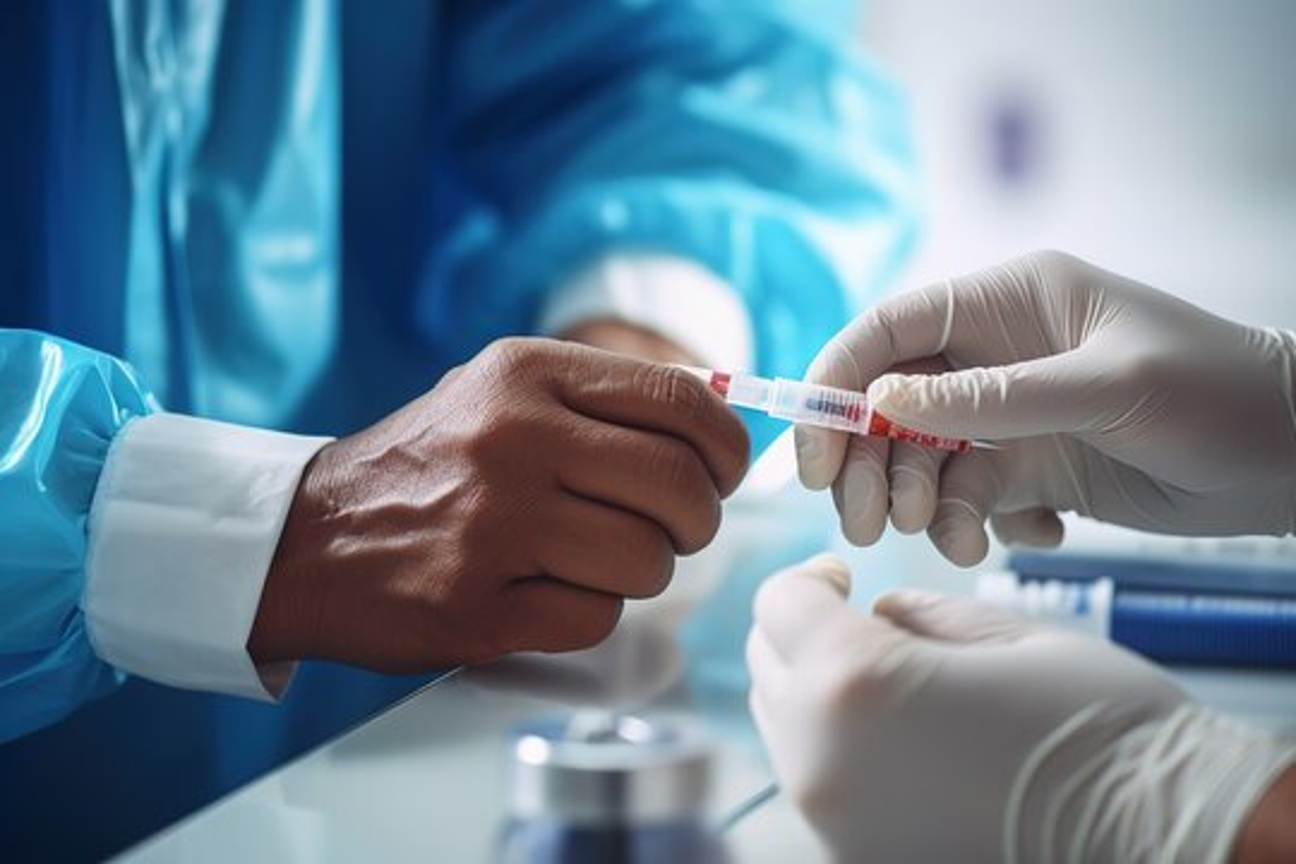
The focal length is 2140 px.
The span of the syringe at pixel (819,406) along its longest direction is 8.3 cm.
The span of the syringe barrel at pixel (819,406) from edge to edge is 1.0 cm.
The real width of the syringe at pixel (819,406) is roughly 1.0 cm.
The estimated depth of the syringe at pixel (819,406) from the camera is 56.2 cm.
